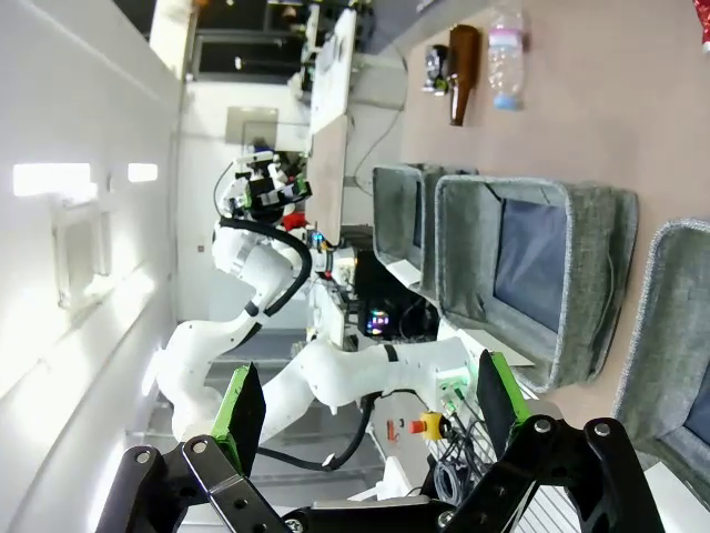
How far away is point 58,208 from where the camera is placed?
2089 millimetres

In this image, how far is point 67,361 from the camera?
2132mm

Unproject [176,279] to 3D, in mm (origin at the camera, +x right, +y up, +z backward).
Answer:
(-2571, -66, -5403)

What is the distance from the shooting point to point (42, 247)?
6.259ft

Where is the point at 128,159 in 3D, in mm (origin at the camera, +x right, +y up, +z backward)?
(-2176, 1100, -3313)

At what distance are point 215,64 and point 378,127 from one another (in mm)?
3797

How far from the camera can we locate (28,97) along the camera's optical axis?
60.74 inches

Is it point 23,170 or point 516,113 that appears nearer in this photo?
point 516,113

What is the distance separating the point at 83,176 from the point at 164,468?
3.143 m

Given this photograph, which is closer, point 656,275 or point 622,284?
point 656,275

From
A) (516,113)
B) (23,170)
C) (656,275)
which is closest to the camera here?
(656,275)

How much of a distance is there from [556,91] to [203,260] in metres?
5.537

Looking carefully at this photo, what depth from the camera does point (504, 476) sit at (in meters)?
0.079

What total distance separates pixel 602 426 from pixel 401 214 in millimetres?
843

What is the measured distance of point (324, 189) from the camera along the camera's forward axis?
81.40 inches

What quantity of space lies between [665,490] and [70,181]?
309.6cm

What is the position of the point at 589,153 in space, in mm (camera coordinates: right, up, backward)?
(282, 146, -415)

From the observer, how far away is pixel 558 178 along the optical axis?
0.473 metres

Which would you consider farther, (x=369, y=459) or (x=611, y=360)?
(x=369, y=459)

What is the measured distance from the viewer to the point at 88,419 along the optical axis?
238.9 centimetres

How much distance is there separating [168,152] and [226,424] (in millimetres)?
5432

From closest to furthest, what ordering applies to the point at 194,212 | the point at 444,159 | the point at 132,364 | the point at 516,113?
the point at 516,113 < the point at 444,159 < the point at 132,364 < the point at 194,212

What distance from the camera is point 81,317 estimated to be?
244.2cm
